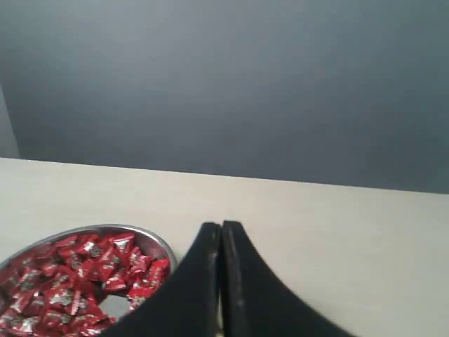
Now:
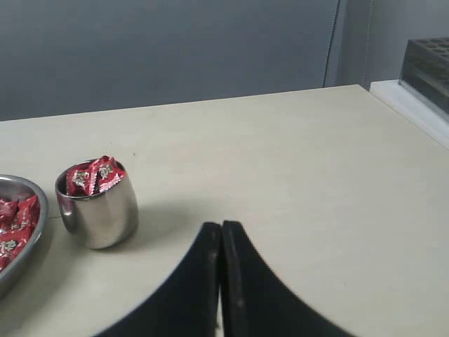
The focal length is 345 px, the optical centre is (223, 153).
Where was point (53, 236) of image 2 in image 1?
hidden
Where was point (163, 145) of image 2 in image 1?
[276, 225]
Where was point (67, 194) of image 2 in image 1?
hidden
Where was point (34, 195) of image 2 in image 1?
[166, 258]
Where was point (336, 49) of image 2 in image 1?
out of view
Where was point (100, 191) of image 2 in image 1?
hidden
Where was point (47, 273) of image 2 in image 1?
out of view
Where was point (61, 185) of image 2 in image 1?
hidden
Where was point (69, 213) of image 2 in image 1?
hidden
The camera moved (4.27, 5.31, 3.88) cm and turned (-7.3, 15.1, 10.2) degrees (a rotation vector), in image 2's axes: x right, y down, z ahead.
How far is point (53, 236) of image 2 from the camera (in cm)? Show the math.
Same point in image 1: hidden, so can't triangulate
Depth by eye ≈ 38.5 cm
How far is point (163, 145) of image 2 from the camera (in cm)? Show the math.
Same point in image 1: (276, 225)
Lens distortion: small
Without the rotation = (276, 225) rotated by (7.3, -15.1, -10.2) degrees = (192, 177)
Shift in y = 177 − 145 = 32 px
Pixels from centre = 177 − 153 = 24 px
Depth = (focal length × move down − pixels from centre × move ahead) / shift = (345 × 5.31 − 24 × 3.88) / 32 = (1831.95 − 93.12) / 32 = 1738.83 / 32 = 54.3 cm
